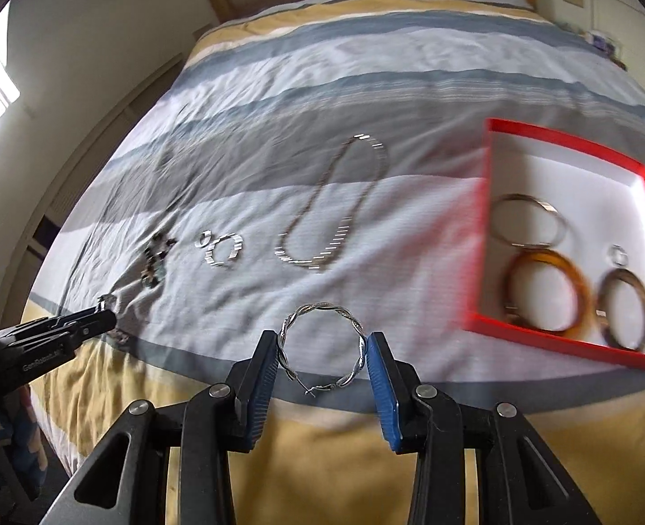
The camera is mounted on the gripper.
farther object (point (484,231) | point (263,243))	Point (263,243).
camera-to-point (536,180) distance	19.8 cm.
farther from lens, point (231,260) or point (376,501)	Point (231,260).
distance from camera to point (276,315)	21.1 cm.
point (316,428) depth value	15.9 cm.
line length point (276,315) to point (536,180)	27.0 cm.
